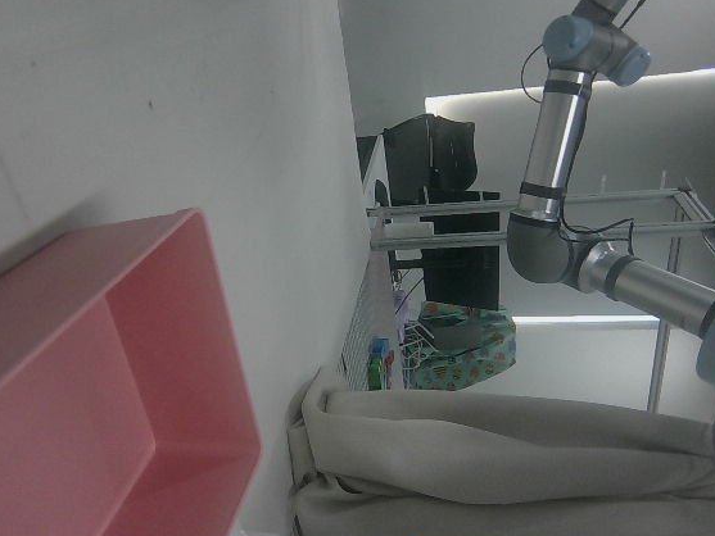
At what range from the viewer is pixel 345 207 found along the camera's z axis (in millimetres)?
1436

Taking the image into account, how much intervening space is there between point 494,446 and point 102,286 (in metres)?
0.718

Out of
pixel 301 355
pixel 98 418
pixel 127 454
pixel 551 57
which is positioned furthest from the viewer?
pixel 551 57

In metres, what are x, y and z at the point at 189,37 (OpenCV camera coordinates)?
(-0.186, -0.254, 0.655)

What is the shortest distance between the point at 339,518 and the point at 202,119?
614 millimetres

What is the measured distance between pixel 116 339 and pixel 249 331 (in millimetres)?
299

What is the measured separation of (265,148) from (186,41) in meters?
0.249

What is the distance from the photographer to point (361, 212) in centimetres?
162.3

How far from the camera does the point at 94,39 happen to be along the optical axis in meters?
0.485

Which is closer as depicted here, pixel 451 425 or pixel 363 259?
pixel 451 425

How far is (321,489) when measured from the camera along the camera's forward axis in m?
0.916

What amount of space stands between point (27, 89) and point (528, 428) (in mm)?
824

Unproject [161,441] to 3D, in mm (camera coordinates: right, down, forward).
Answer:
(-183, 162, 544)

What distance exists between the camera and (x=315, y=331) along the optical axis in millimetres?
1110

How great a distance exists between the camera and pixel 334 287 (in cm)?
127.8

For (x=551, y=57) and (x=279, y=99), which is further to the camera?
(x=551, y=57)

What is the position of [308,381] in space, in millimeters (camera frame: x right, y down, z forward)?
(-87, 202, 1045)

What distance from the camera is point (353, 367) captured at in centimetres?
144.7

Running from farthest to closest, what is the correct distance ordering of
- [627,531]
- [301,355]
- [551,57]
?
[551,57]
[301,355]
[627,531]

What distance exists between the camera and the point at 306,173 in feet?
3.607

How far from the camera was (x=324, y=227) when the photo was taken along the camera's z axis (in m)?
1.213

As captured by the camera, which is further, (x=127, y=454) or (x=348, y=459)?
(x=348, y=459)

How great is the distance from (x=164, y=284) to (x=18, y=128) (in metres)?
0.150
